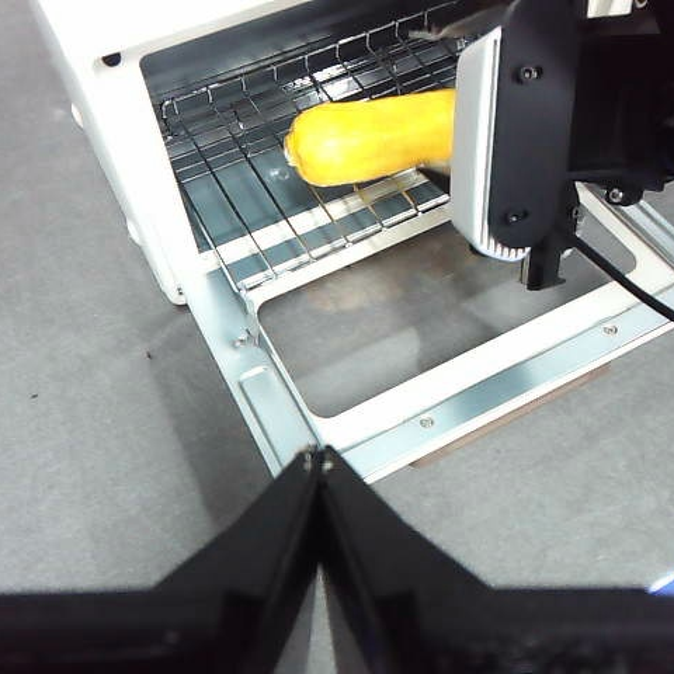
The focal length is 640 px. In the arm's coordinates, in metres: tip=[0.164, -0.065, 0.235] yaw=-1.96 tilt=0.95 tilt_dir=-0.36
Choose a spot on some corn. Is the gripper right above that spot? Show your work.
Corn: at (371, 136)
Where the gripper would land: (343, 659)
Offset right in the image ≈ 0.022 m
Offset up in the image ≈ 0.218 m
Image right, in the arm's axes = (cos(yaw), sin(yaw)) = (cos(-1.96), sin(-1.96)) = (-0.379, -0.925)
Image up, in the arm's axes = (-sin(yaw), cos(yaw)) = (0.925, -0.379)
Move = offset right × image right + offset up × image up = 0.022 × (-0.379, -0.925) + 0.218 × (0.925, -0.379) = (0.193, -0.103) m
Goal = tip + move = (0.164, -0.065) + (0.193, -0.103) = (0.357, -0.168) m
Length of the move = √(0.193² + (-0.103)²) = 0.219 m
Lined up (within 0.02 m)? 0.219 ≥ 0.02, so no
